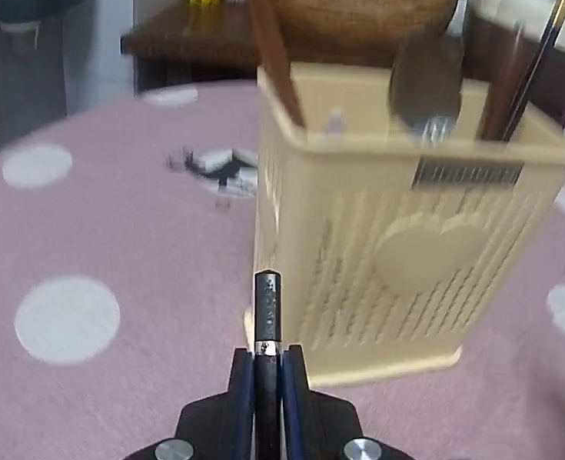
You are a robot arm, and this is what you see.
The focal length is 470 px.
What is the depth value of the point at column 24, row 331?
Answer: 0.257 metres
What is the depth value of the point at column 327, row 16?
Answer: 0.730 metres
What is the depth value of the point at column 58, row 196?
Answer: 0.365 metres
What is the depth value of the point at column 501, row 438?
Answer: 0.238 metres
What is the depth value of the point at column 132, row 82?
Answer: 0.881 metres
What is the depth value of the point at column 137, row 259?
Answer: 0.321 metres
